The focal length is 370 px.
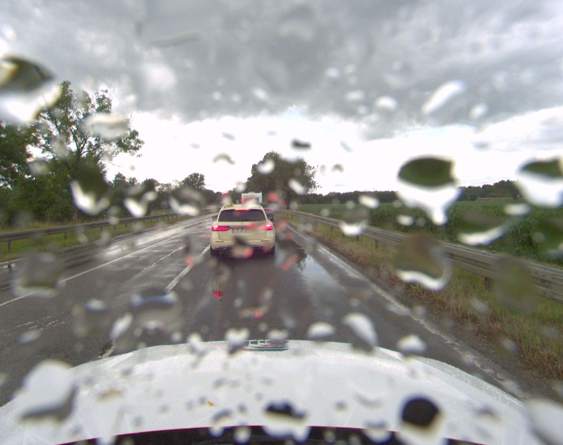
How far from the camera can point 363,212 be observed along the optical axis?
1499 inches

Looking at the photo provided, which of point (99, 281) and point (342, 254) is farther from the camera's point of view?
point (342, 254)

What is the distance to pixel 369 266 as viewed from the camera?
8.44m

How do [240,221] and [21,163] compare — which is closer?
[240,221]

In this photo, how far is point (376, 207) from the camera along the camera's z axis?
36.3m

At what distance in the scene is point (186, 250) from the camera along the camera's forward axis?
39.1 ft

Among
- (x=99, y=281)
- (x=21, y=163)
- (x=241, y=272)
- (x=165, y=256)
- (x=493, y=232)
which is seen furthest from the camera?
(x=21, y=163)

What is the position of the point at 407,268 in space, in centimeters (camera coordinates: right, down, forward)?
(236, 85, 738)

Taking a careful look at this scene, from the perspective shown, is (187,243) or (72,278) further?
(187,243)

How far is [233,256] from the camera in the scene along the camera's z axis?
9.68m

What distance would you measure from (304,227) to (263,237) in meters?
10.6

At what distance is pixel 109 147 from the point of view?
2905 cm

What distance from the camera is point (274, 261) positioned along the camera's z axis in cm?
962

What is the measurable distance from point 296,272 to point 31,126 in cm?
2681

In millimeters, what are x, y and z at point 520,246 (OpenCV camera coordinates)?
(9437, 885, 15803)

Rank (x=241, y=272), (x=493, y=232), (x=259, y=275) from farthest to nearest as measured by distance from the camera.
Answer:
1. (x=493, y=232)
2. (x=259, y=275)
3. (x=241, y=272)

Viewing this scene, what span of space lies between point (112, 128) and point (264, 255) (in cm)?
1991

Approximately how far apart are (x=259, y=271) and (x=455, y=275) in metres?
3.73

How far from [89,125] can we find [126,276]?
21.3 meters

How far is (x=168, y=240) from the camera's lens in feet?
52.4

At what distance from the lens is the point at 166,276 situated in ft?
25.1

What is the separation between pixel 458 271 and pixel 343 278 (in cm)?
215

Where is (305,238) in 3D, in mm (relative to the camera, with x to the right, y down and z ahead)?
(905, 612, 15369)
